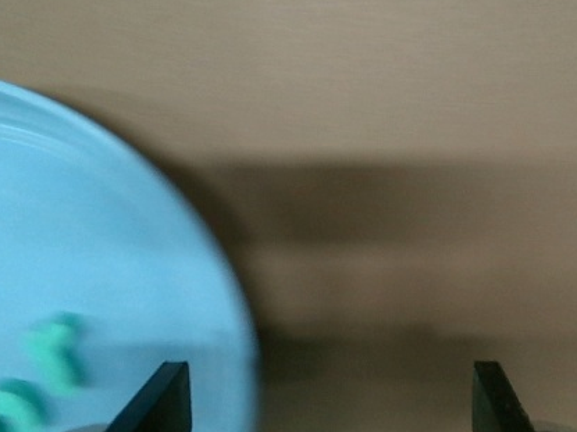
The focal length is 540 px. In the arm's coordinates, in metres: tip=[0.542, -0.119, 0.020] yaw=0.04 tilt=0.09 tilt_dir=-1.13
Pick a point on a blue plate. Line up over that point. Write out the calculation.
Blue plate: at (47, 222)
Where the gripper would land: (334, 332)
Error right in the picture ≈ -0.094 m
Error up in the picture ≈ 0.044 m
Picture right, in the arm's axes = (cos(yaw), sin(yaw)) = (cos(0.04), sin(0.04)) = (0.999, 0.040)
Picture up, in the arm's axes = (-sin(yaw), cos(yaw)) = (-0.040, 0.999)
Move = error right × picture right + error up × picture up = -0.094 × (0.999, 0.040) + 0.044 × (-0.040, 0.999) = (-0.096, 0.040) m
Target = tip + move = (0.542, -0.119) + (-0.096, 0.040) = (0.446, -0.079) m
Length of the move = √((-0.096)² + 0.040²) = 0.104 m
Lined up before moving (within 0.02 m)? 0.104 ≥ 0.02, so no
